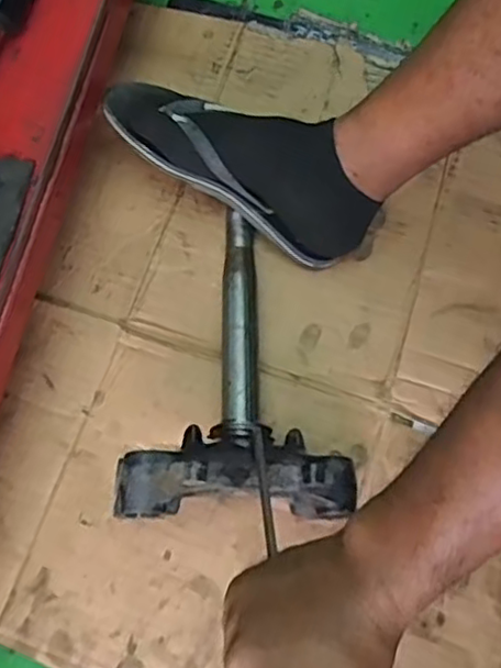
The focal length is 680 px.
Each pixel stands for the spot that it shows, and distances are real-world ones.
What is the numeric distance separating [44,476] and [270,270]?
26.2 centimetres

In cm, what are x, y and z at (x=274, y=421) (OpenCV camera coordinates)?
(2.1, 7.0, 60.3)

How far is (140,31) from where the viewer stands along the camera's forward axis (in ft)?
2.32

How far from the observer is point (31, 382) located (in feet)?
2.06

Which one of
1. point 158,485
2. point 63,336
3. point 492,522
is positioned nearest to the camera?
point 492,522

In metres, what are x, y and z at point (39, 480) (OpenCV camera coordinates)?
(-0.177, 0.118, 0.612)

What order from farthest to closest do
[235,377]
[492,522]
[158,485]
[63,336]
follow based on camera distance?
[63,336]
[235,377]
[158,485]
[492,522]

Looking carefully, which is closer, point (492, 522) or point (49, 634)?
point (492, 522)

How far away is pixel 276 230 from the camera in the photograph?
2.024 feet

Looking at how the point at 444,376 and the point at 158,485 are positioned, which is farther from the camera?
the point at 444,376

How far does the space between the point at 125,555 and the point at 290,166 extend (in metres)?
0.35

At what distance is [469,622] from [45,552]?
1.114 ft

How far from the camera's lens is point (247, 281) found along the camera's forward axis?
0.60m

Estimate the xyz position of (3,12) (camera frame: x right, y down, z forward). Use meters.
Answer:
(-0.208, -0.269, 0.539)

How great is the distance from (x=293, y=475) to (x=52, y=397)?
0.23m

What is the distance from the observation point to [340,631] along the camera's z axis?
1.233 ft

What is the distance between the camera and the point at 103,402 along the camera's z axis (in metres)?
0.62

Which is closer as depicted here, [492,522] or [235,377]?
[492,522]

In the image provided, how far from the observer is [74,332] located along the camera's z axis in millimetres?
632

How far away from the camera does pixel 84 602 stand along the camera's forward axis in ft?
1.94

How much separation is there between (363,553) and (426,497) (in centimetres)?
4.9

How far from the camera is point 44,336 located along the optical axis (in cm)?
63.5

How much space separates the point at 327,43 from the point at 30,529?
536 mm
